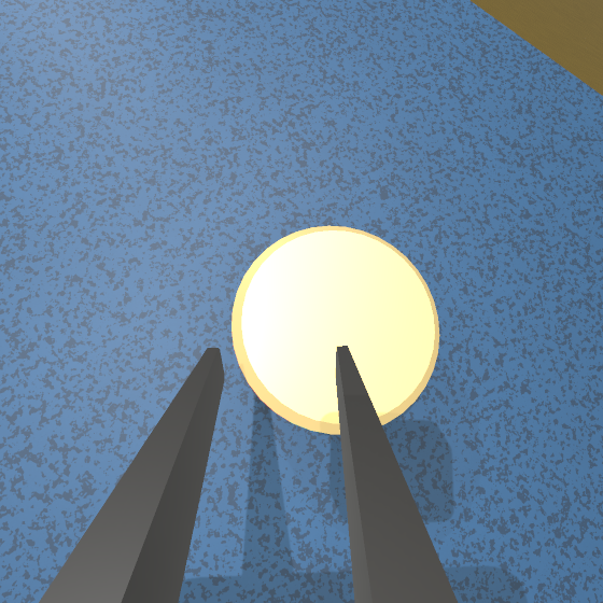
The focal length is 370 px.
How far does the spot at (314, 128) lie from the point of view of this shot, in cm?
~20.9 cm.
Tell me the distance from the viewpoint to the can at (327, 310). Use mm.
~147 mm.
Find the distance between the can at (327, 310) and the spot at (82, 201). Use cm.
~13.3 cm.
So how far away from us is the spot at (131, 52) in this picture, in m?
~0.207 m.
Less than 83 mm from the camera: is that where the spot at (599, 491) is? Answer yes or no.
No.
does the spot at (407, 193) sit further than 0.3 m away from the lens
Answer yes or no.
No.
